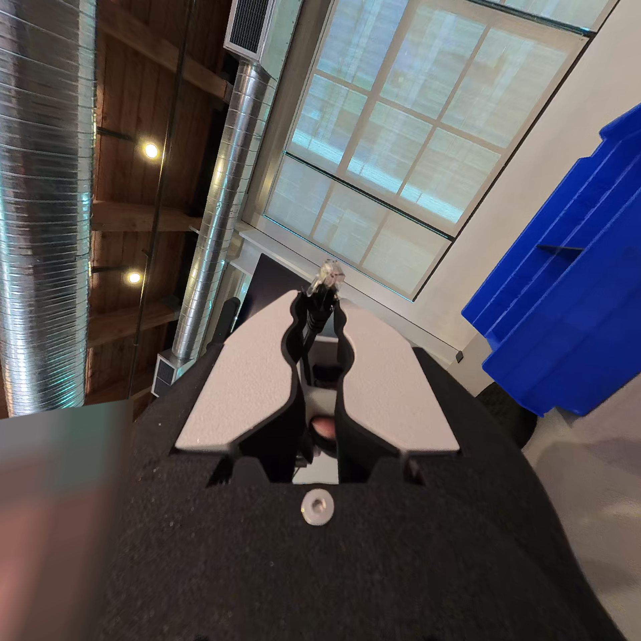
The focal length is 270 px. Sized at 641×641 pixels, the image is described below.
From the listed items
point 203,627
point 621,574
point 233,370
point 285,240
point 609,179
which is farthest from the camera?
point 285,240

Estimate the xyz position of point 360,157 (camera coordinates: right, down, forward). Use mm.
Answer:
(398, -1638, 2707)

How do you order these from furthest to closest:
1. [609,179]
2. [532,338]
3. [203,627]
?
[609,179] → [532,338] → [203,627]

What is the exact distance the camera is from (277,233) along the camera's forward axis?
10.642 feet

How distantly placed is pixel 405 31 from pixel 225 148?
1827 millimetres

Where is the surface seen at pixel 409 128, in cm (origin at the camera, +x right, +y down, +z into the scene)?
(82.1, -176.9, 248.0)

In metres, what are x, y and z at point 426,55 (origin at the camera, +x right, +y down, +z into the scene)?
(0.905, -2.252, 2.289)

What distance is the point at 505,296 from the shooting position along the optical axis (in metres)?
0.412

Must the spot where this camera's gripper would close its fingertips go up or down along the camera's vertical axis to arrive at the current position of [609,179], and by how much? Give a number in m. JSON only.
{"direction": "up", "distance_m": 0.167}

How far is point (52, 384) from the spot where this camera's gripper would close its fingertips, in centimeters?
281.1

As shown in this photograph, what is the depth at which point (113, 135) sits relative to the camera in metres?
2.112

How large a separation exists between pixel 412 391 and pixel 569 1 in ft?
11.149

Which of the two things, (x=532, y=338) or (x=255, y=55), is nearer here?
(x=532, y=338)

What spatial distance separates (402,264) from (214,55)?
2597mm

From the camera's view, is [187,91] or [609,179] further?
[187,91]

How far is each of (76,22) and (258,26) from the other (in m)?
1.207

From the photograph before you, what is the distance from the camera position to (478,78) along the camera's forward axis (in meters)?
2.200

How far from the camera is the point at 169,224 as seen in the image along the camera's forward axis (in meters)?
2.720

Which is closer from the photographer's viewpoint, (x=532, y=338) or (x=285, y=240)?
(x=532, y=338)

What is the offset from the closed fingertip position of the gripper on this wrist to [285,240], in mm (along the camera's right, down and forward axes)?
(-414, -952, 3080)

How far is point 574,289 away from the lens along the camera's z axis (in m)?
0.220

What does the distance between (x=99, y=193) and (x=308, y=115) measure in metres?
2.099

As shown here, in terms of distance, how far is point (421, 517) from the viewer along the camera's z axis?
0.048 m

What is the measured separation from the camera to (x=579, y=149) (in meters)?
2.038

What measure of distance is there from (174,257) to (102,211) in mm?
1171

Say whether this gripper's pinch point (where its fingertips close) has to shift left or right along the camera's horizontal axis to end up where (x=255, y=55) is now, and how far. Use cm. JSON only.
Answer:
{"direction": "left", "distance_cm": 46.9}

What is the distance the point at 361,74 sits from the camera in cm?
250.2
